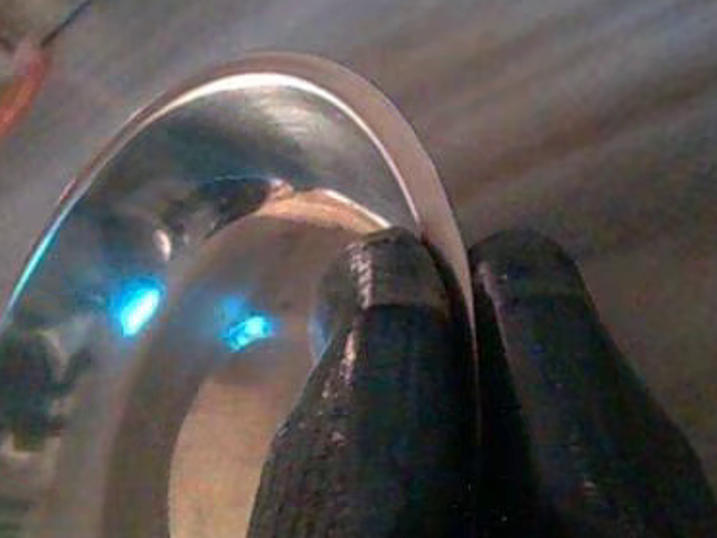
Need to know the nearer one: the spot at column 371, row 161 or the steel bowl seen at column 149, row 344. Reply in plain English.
Out of the spot at column 371, row 161 and the steel bowl seen at column 149, row 344, closest to the camera is the spot at column 371, row 161.
